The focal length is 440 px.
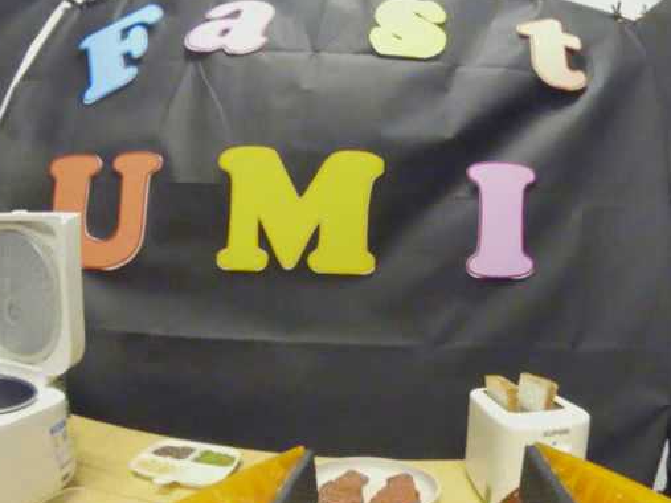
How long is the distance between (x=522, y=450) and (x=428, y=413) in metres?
0.454

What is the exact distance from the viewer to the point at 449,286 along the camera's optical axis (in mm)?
878

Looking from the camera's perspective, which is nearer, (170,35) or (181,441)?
(181,441)

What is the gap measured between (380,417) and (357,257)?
1.291ft

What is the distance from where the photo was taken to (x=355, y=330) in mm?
882

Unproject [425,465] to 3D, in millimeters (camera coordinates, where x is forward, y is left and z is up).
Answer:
(612, -138, -400)

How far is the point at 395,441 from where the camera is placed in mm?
835

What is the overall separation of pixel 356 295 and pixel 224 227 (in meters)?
0.336

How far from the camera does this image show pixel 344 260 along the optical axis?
901 millimetres

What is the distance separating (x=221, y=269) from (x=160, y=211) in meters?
0.210

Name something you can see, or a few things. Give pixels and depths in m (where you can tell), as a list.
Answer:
- toaster [524,437]
- plate [376,479]: 0.545 m

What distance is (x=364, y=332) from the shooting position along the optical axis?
0.880 m

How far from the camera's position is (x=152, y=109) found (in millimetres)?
927

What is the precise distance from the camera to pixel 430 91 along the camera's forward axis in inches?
36.33

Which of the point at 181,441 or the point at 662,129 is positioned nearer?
the point at 181,441

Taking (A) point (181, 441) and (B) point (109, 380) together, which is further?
(B) point (109, 380)

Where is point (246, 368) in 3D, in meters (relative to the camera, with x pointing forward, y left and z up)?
(0.882, 0.199, -0.281)

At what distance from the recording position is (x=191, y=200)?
912mm
